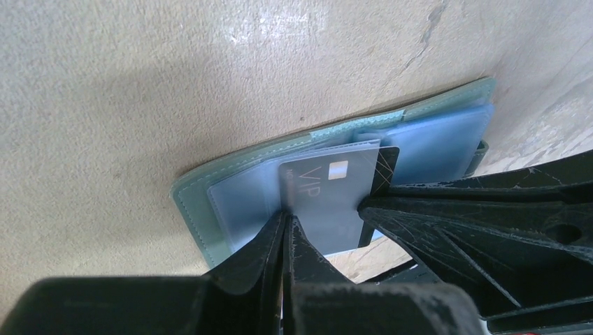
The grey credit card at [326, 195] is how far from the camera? Around 0.147 m.
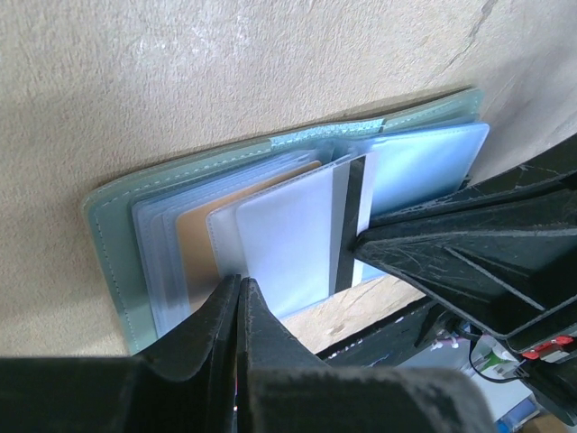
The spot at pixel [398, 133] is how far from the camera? Around 0.147 m.
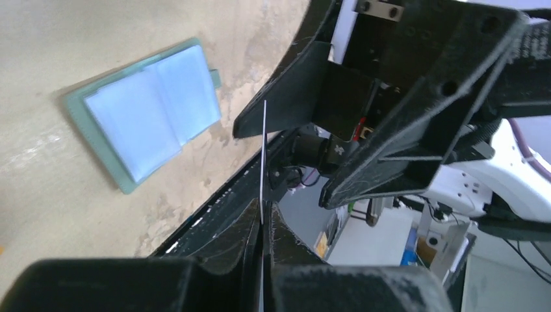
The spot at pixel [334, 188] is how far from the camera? Around 0.133 m.
